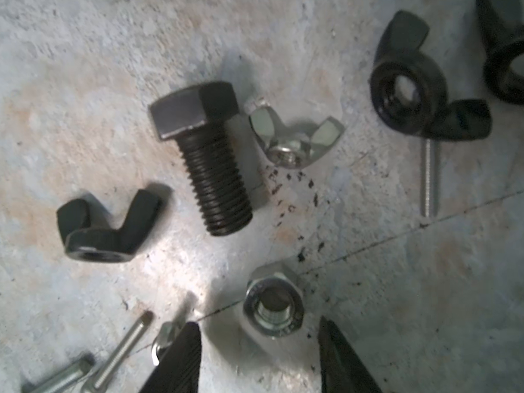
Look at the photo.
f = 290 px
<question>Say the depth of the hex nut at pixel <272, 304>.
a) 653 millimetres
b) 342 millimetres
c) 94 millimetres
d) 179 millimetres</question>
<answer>c</answer>
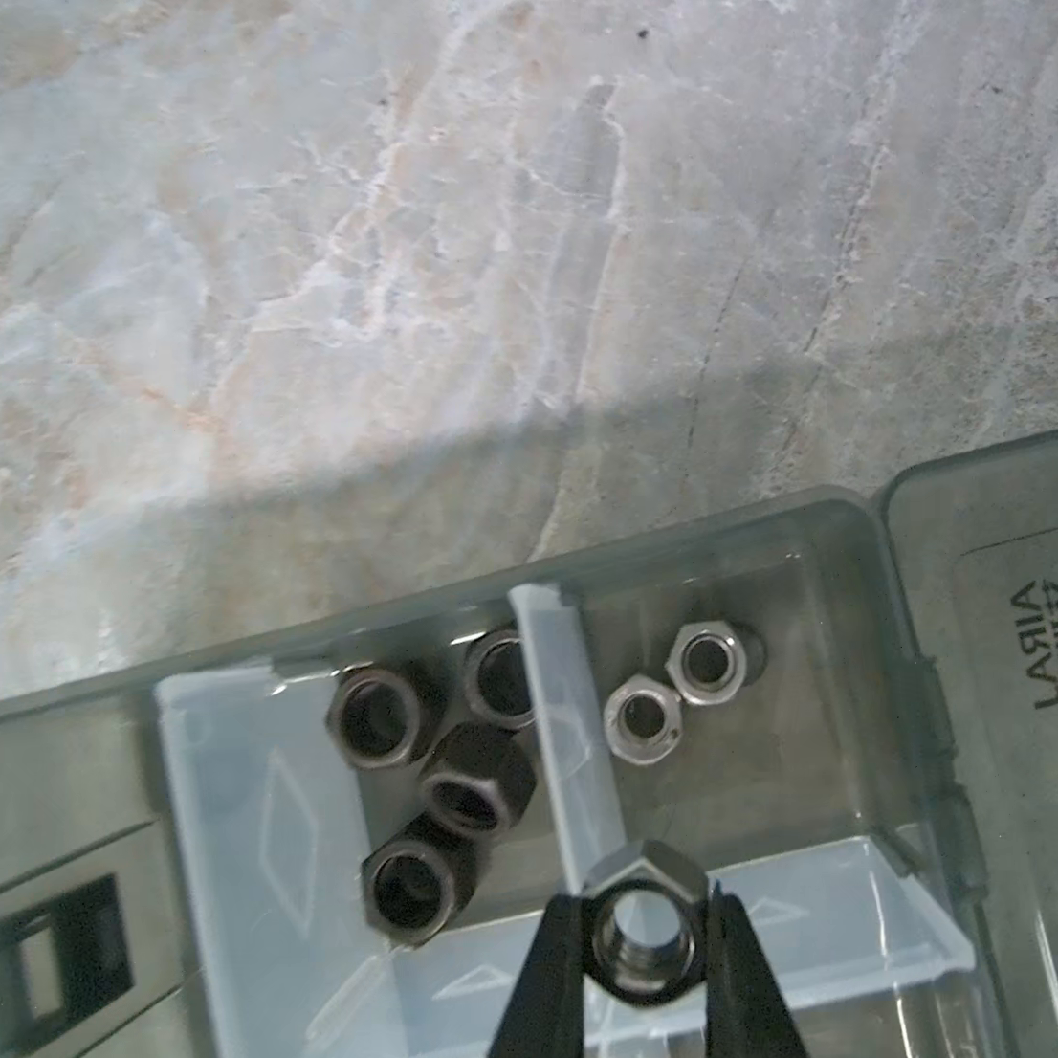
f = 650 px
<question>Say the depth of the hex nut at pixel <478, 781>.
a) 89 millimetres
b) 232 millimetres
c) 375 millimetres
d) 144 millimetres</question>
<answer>d</answer>
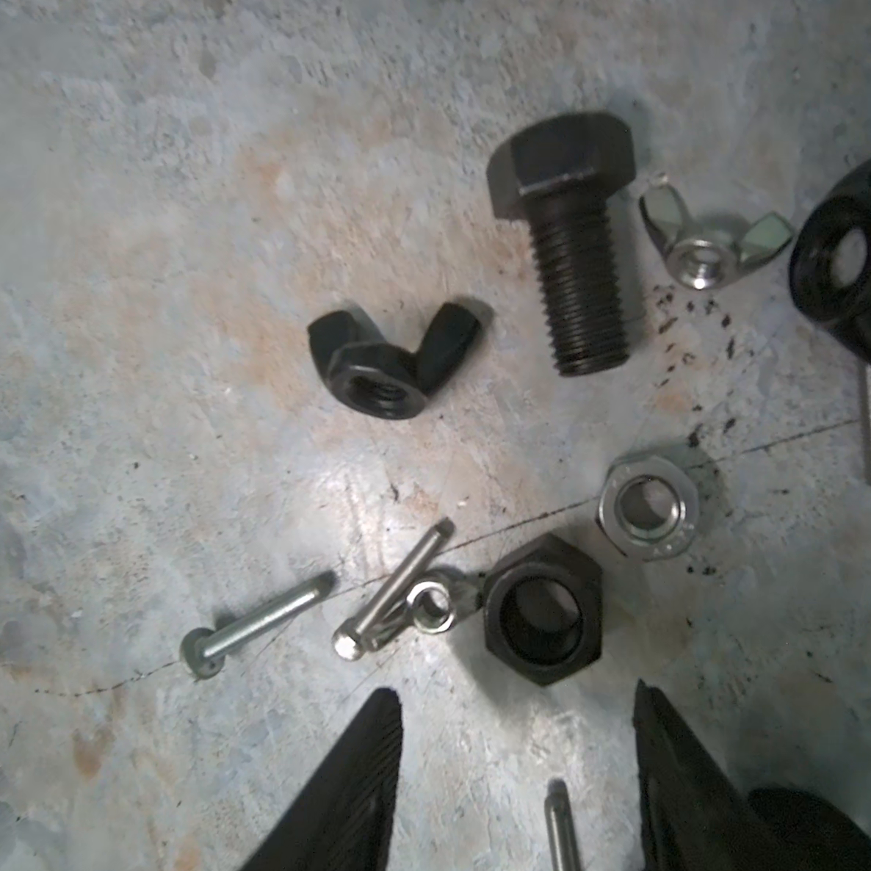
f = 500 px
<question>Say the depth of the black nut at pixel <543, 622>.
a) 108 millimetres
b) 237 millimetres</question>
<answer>a</answer>
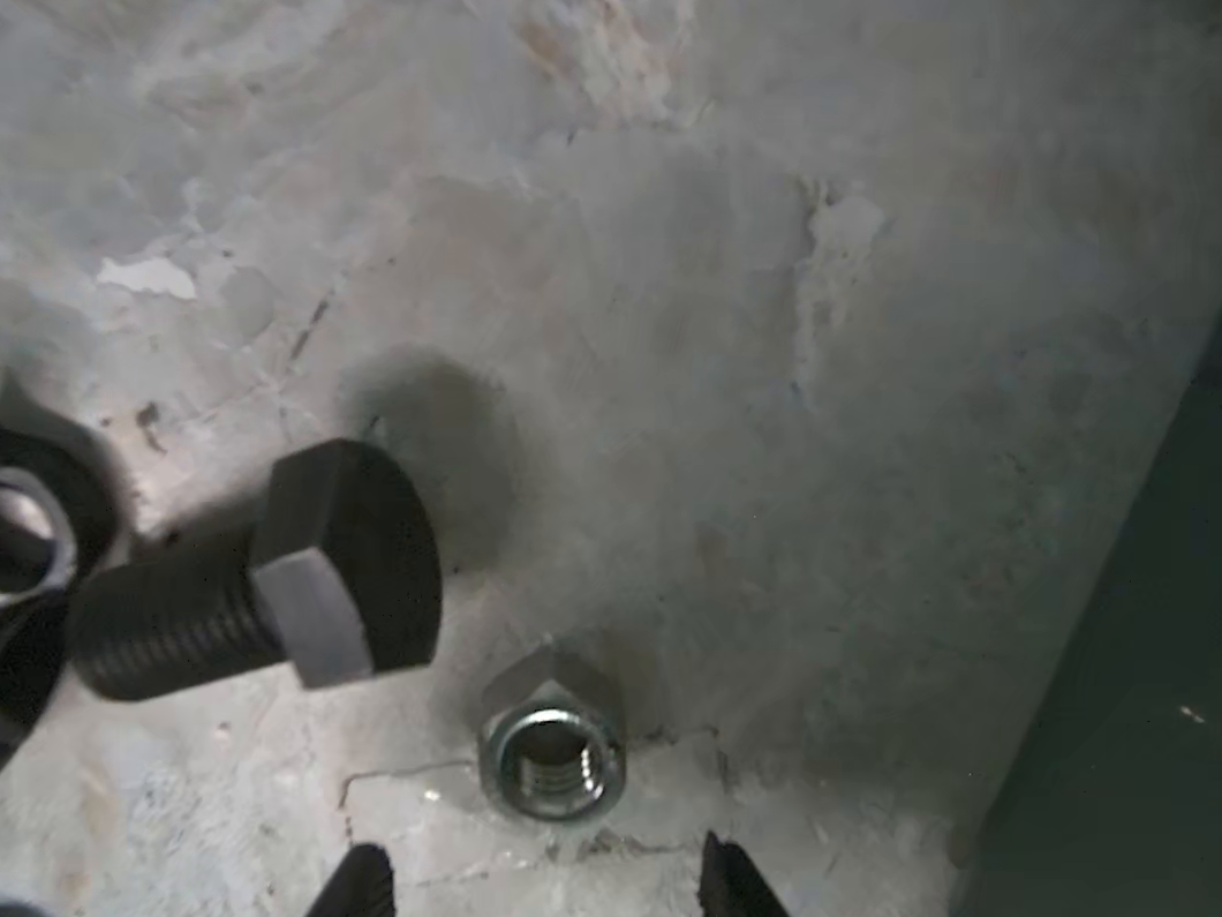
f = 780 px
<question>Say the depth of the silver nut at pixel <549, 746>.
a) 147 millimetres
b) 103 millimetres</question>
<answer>b</answer>
